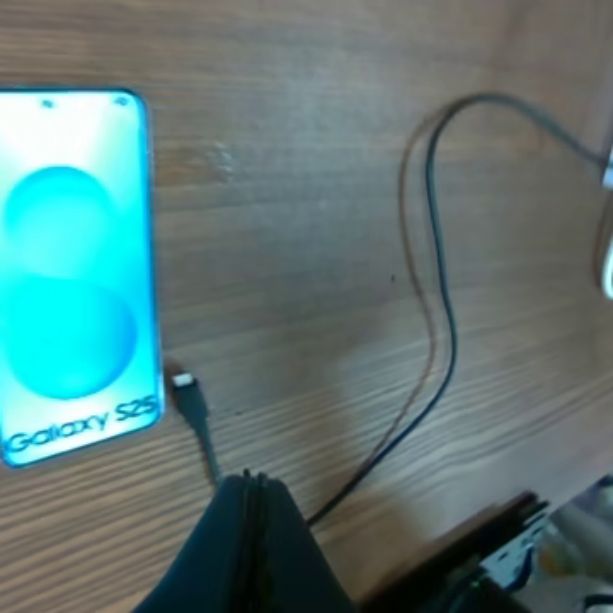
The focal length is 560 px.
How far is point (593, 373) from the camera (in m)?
0.54
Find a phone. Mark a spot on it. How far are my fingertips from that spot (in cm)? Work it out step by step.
Where the fingertips would meet: at (253, 503), depth ≈ 9.5 cm
Phone: at (45, 147), depth ≈ 18.8 cm
Forward = object depth - fingertip depth = 18.8 - 9.5 = 9.3 cm
Right of the fingertips ≈ -7.2 cm
Down from the fingertips ≈ -8.9 cm
Straight-line distance = √(forward² + right² + down²) = √(9.3² + (-7.2)² + (-8.9)²) = 14.7 cm
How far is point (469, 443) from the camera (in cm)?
44.4
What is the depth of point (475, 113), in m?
0.32
